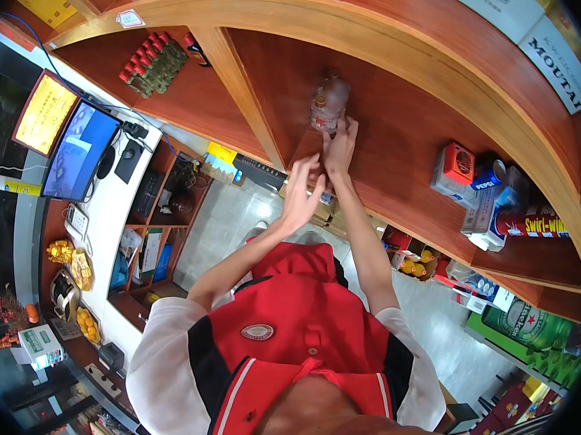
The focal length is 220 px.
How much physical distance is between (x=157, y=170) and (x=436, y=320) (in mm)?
2310

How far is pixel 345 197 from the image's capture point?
47.2 centimetres

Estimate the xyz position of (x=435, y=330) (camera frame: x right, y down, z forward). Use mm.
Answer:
(1253, 994, 1446)

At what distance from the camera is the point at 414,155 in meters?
0.516

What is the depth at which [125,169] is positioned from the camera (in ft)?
2.783

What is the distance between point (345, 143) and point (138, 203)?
99.8cm

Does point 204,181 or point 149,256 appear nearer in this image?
point 149,256

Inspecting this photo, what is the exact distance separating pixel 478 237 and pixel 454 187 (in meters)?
0.158

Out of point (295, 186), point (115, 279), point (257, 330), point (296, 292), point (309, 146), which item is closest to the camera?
point (257, 330)

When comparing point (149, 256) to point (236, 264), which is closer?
point (236, 264)

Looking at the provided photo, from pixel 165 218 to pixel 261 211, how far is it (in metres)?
0.717

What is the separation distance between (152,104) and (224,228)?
1.085m

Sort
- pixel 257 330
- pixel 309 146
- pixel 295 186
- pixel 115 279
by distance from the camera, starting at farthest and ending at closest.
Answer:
pixel 115 279, pixel 309 146, pixel 295 186, pixel 257 330

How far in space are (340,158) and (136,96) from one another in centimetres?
77.3

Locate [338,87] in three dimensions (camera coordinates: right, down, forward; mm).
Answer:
(116, -301, 450)

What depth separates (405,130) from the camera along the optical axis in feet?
1.659

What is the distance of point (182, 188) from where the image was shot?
60.15 inches

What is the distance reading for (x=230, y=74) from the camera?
17.3 cm

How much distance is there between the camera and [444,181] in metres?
0.470

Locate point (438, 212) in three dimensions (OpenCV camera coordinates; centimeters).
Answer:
(40.6, -0.8, 51.4)

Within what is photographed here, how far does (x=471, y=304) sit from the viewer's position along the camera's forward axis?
1.253 m

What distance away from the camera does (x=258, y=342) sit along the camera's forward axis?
256 mm
